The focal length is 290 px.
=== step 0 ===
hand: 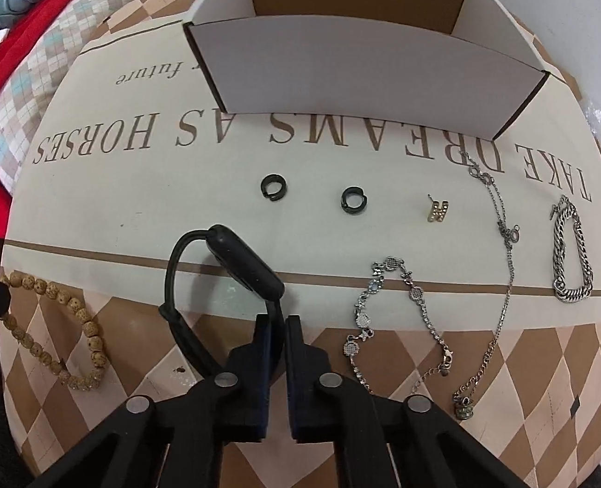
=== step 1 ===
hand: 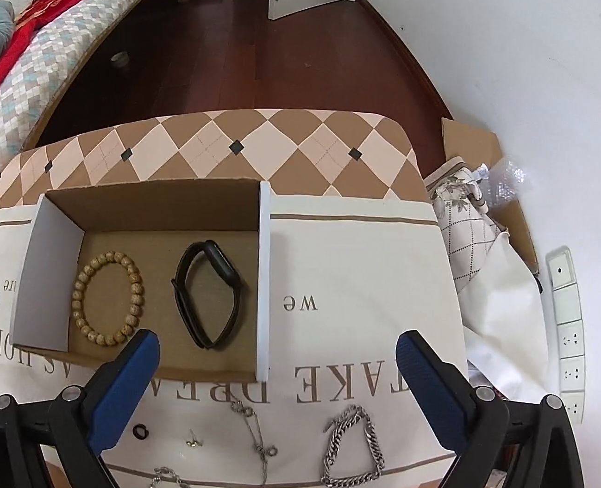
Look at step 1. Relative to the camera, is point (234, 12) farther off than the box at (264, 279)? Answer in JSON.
{"result": true}
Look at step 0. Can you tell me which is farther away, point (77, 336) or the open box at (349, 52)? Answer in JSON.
{"result": "point (77, 336)"}
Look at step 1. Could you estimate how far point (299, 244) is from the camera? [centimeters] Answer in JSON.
{"result_cm": 23.7}
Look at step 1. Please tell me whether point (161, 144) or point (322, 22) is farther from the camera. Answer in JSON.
{"result": "point (322, 22)"}
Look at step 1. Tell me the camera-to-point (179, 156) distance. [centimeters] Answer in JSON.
{"result_cm": 25.7}
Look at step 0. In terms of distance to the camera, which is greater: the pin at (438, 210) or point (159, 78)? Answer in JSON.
{"result": "point (159, 78)"}
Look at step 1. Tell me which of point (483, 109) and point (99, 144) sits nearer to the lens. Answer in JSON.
{"result": "point (99, 144)"}
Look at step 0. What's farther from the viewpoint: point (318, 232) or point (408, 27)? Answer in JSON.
{"result": "point (318, 232)"}
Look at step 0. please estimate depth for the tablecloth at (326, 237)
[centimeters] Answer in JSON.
{"result_cm": 14.0}
